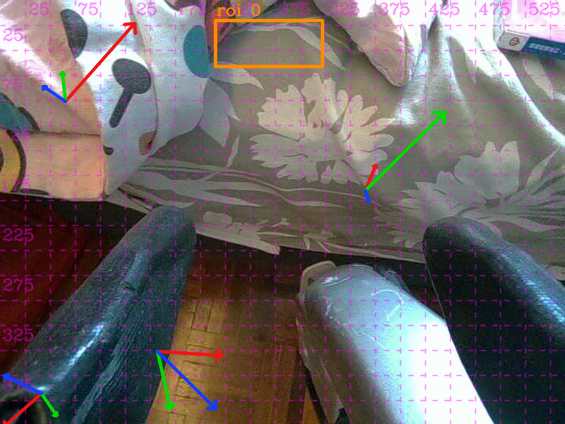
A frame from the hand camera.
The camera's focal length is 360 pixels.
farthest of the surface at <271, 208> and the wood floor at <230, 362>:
wood floor at <230, 362>
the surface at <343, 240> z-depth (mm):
403
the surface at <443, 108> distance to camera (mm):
245
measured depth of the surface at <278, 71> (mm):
248
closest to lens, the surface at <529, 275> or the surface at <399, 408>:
surface at <529, 275>
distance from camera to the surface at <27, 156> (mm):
262
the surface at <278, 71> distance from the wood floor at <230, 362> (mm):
475
